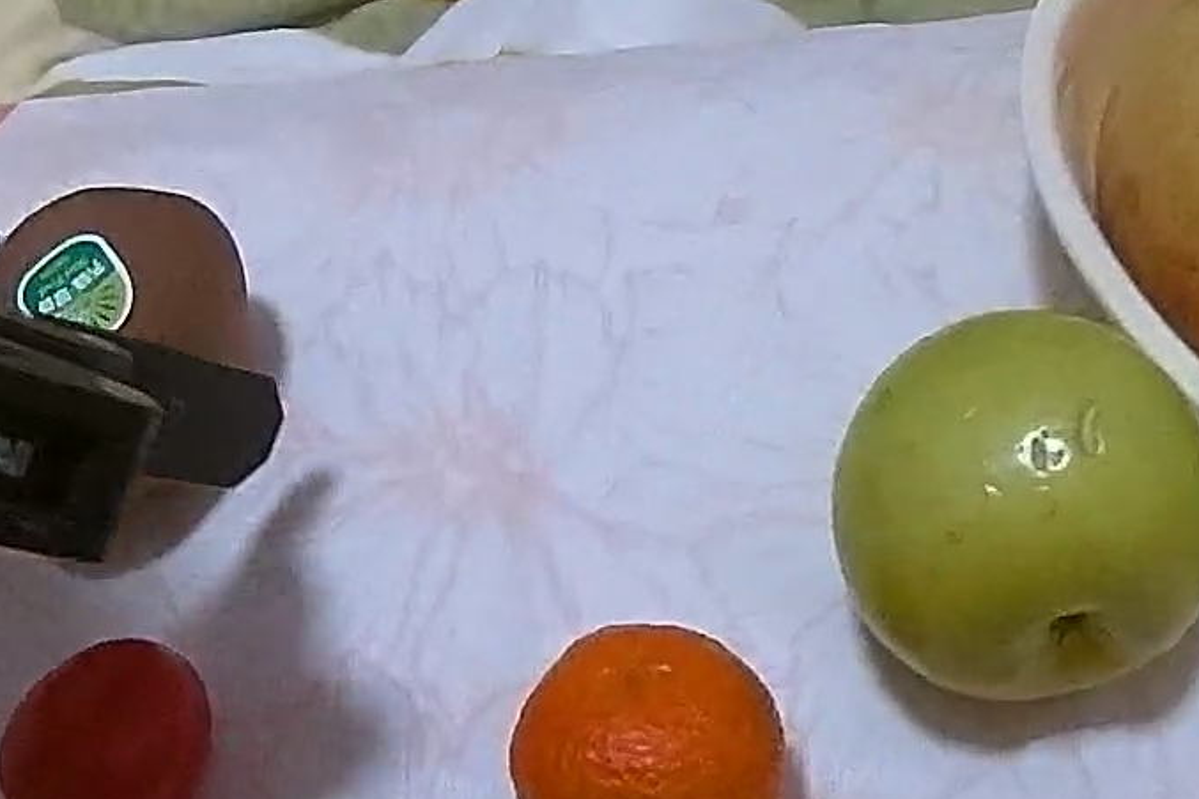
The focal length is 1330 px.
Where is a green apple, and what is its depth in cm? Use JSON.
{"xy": [1026, 504], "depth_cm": 16.4}
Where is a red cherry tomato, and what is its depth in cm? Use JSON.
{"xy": [105, 725], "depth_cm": 16.9}
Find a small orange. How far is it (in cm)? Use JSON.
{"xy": [647, 759], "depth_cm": 16.1}
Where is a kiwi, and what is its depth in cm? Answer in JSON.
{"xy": [117, 275], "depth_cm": 19.2}
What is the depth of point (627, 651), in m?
0.17
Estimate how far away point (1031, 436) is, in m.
0.17
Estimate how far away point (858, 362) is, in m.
0.23
